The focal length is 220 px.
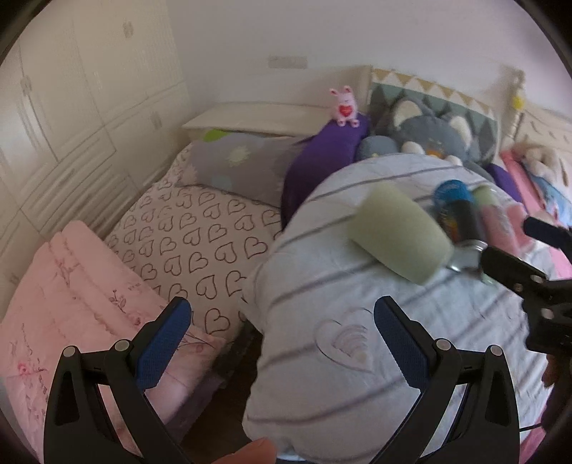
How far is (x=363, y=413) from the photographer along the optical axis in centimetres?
13.7

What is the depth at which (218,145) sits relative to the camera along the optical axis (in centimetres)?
101.9

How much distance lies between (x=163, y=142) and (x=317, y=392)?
187.2cm

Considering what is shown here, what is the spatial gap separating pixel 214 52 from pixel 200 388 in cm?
182.9

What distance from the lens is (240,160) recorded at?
0.946 meters

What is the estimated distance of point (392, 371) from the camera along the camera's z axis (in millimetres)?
158

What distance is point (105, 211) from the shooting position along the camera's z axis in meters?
1.205

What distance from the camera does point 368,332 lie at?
18.6cm

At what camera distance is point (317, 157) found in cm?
63.5

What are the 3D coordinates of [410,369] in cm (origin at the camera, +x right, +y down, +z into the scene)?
(5.2, 5.5, 6.6)

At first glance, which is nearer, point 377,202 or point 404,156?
point 377,202

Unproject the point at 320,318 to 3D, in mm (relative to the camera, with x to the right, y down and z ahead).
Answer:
(39, 82, 202)

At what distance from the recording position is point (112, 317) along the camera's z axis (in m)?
0.427

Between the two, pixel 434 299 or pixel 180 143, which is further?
pixel 180 143

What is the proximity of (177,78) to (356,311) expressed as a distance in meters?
1.969

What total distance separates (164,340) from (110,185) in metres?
1.641
